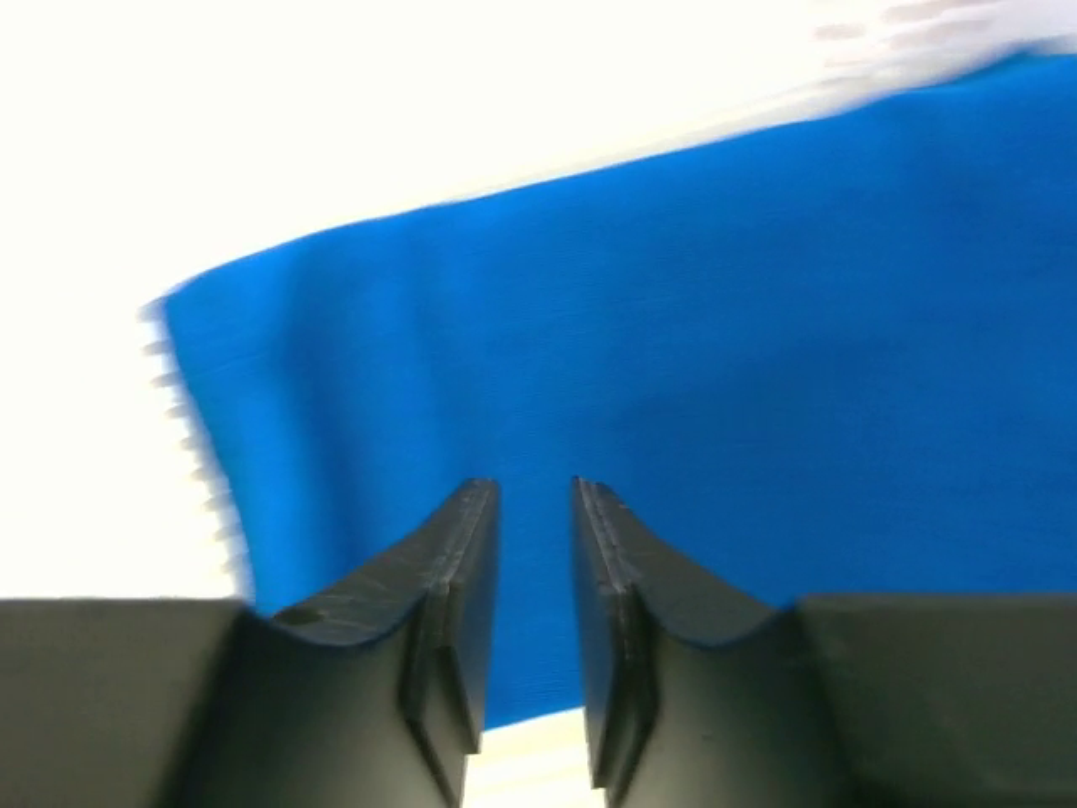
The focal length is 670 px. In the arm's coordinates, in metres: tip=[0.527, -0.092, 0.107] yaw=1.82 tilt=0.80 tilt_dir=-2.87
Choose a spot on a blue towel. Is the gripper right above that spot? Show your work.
Blue towel: pixel (798, 335)
Where the gripper would land: (529, 444)
Error right in the picture ≈ 0.090 m
Error up in the picture ≈ 0.037 m
Picture right, in the arm's axes = (cos(yaw), sin(yaw)) = (cos(1.82), sin(1.82)) = (-0.247, 0.969)
Picture up, in the arm's axes = (-sin(yaw), cos(yaw)) = (-0.969, -0.247)
Move = error right × picture right + error up × picture up = 0.090 × (-0.247, 0.969) + 0.037 × (-0.969, -0.247) = (-0.058, 0.078) m
Target = tip + move = (0.527, -0.092) + (-0.058, 0.078) = (0.469, -0.014) m
Length of the move = √((-0.058)² + 0.078²) = 0.097 m
Lined up (within 0.02 m)? 0.097 ≥ 0.02, so no
